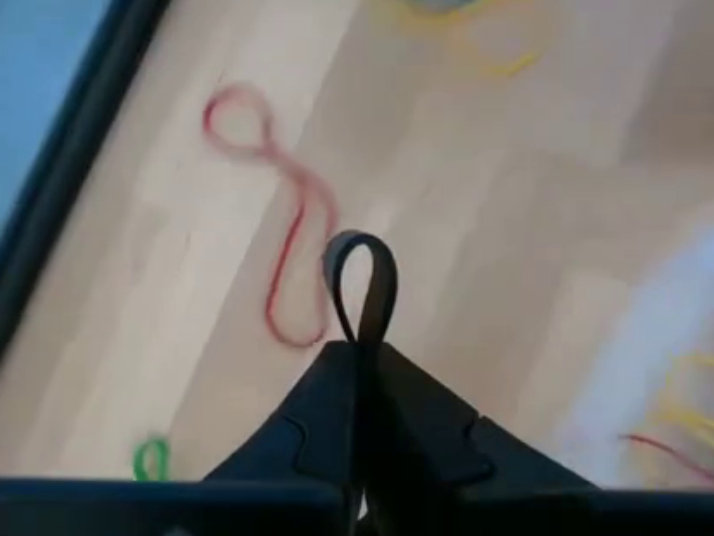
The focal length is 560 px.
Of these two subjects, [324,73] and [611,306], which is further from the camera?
[324,73]

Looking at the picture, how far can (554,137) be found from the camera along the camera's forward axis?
265 millimetres

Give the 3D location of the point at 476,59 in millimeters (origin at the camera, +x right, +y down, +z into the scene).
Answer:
(55, -99, 273)

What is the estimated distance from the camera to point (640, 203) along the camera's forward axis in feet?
0.847

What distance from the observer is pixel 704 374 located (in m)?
0.243

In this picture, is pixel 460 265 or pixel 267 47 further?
pixel 267 47

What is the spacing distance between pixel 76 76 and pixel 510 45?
0.706 ft

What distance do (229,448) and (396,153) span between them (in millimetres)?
159

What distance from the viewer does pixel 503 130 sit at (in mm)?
267

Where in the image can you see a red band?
(294,220)

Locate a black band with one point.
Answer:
(362,287)

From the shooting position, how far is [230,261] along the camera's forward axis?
10.51 inches

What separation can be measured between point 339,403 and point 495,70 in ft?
0.766

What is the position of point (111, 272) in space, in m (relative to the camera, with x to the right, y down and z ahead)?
(-0.124, 0.002, 0.271)

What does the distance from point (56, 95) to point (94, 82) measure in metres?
0.024

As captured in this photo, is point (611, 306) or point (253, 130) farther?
point (253, 130)

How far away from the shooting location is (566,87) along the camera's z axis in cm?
26.8

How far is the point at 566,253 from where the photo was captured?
0.257m

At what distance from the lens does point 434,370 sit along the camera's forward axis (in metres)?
0.253
